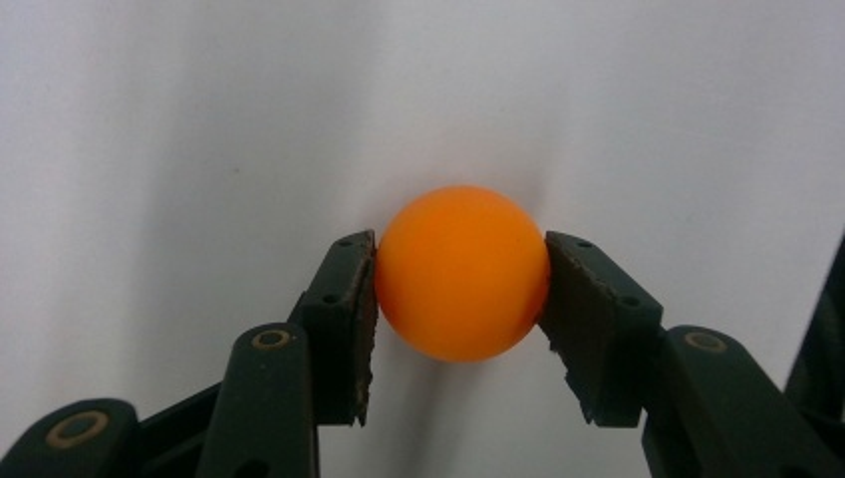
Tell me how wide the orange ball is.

34 millimetres wide.

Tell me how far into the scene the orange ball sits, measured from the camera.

Roughly 76 millimetres from the viewpoint.

